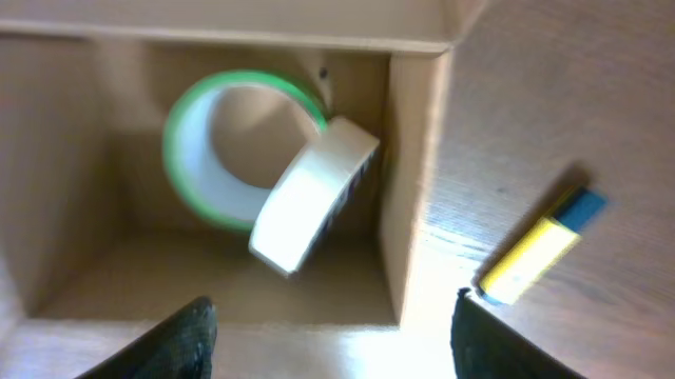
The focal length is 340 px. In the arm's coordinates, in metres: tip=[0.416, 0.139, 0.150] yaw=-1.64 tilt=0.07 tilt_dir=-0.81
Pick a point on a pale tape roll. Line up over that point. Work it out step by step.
Pale tape roll: at (320, 179)
Where the gripper would land: (327, 203)
Offset right in the image: about -0.004 m
Offset up in the image: about 0.011 m
Image right, in the arm's axes = (cos(yaw), sin(yaw)) = (cos(-1.64), sin(-1.64)) = (-0.069, -0.998)
Image up, in the arm's axes = (-sin(yaw), cos(yaw)) = (0.998, -0.069)
Move = offset right * image right + offset up * image up = -0.004 * (-0.069, -0.998) + 0.011 * (0.998, -0.069) = (0.011, 0.003) m
New position = tip + move = (0.416, 0.139) + (0.011, 0.003) = (0.427, 0.142) m
Length of the move = sqrt(0.011^2 + 0.003^2) = 0.011 m
Already lined up (within 0.02 m)? 0.011 < 0.02, so yes
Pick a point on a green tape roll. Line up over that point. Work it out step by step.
Green tape roll: at (226, 200)
Where the gripper would land: (327, 203)
Offset right in the image: about -0.063 m
Offset up in the image: about -0.019 m
Image right, in the arm's axes = (cos(yaw), sin(yaw)) = (cos(-1.64), sin(-1.64)) = (-0.069, -0.998)
Image up, in the arm's axes = (-sin(yaw), cos(yaw)) = (0.998, -0.069)
Move = offset right * image right + offset up * image up = -0.063 * (-0.069, -0.998) + (-0.019) * (0.998, -0.069) = (-0.015, 0.064) m
New position = tip + move = (0.416, 0.139) + (-0.015, 0.064) = (0.401, 0.203) m
Length of the move = sqrt((-0.015)^2 + 0.064^2) = 0.066 m
Already lined up (within 0.02 m)? 0.066 >= 0.02, so no
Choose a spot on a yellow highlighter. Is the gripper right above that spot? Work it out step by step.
Yellow highlighter: at (550, 240)
Where the gripper would land: (327, 203)
Offset right in the image: about 0.169 m
Offset up in the image: about -0.061 m
Image right, in the arm's axes = (cos(yaw), sin(yaw)) = (cos(-1.64), sin(-1.64)) = (-0.069, -0.998)
Image up, in the arm's axes = (-sin(yaw), cos(yaw)) = (0.998, -0.069)
Move = offset right * image right + offset up * image up = 0.169 * (-0.069, -0.998) + (-0.061) * (0.998, -0.069) = (-0.073, -0.164) m
New position = tip + move = (0.416, 0.139) + (-0.073, -0.164) = (0.343, -0.025) m
Length of the move = sqrt((-0.073)^2 + (-0.164)^2) = 0.180 m
Lined up (within 0.02 m)? 0.180 >= 0.02, so no
